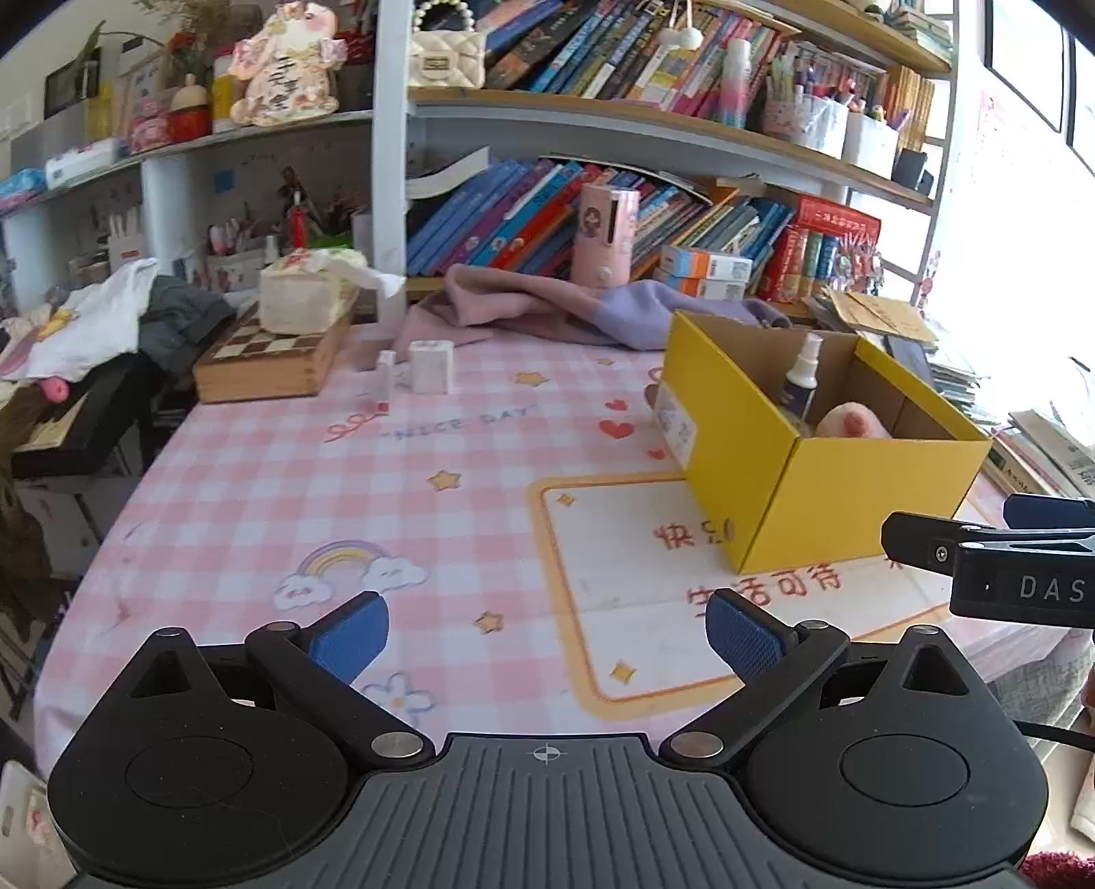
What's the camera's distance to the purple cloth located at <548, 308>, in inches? ~25.0 in
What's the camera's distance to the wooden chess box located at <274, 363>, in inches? ~18.4 in
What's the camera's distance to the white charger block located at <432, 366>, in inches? ~19.7 in
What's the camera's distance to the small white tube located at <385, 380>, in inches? ~17.9 in
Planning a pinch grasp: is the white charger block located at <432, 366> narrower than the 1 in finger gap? no
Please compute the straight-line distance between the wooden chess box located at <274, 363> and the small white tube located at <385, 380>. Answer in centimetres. ~13.5 cm
